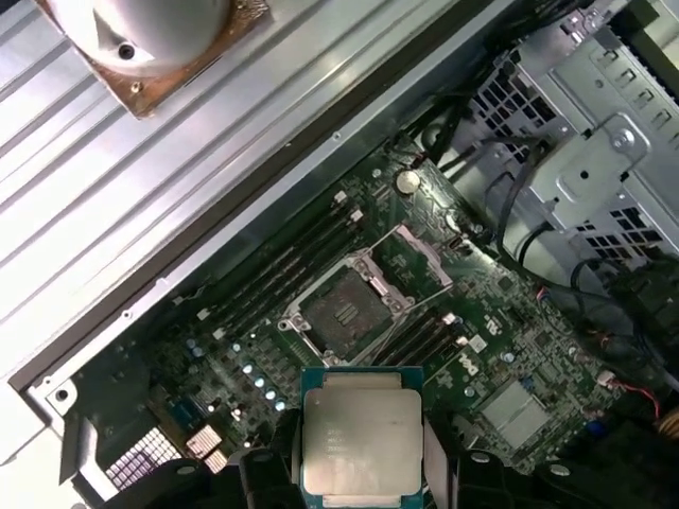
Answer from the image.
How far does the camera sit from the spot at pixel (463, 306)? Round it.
14 inches.

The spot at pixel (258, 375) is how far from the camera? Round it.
14 inches.

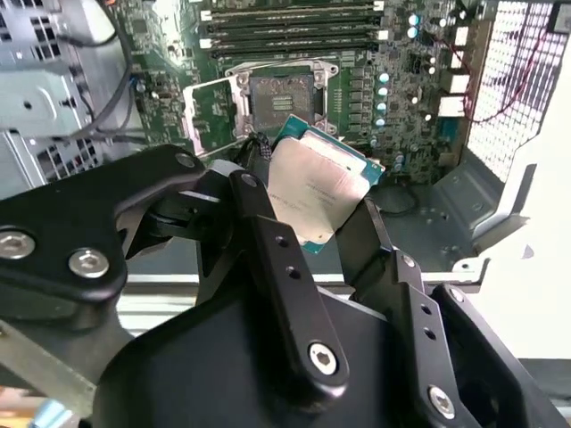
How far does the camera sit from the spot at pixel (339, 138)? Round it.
14 inches.

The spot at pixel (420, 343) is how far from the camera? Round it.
3 inches.

